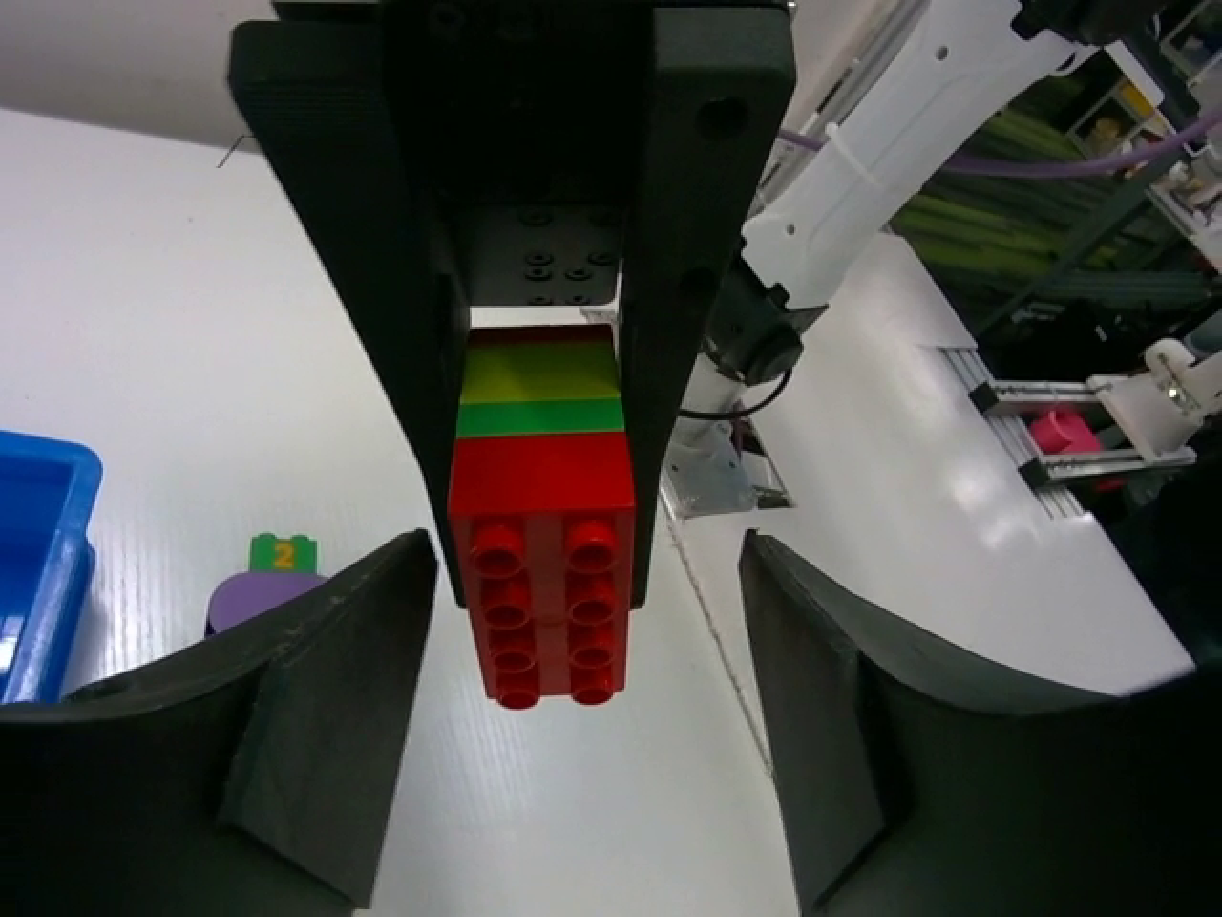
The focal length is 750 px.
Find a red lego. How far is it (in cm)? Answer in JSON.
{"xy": [541, 505], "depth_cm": 12.7}
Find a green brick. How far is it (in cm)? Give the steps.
Location: (600, 415)
Edges: (458, 421), (620, 414)
Span in pixels = sqrt((620 - 458)^2 + (421 - 414)^2) = 162 px
True span: about 3.1 cm
Distance from the camera = focal length * true span / span in pixels = 750 * 3.1 / 162 = 14.4 cm
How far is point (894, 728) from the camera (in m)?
0.070
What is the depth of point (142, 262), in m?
0.467
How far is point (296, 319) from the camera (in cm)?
49.8
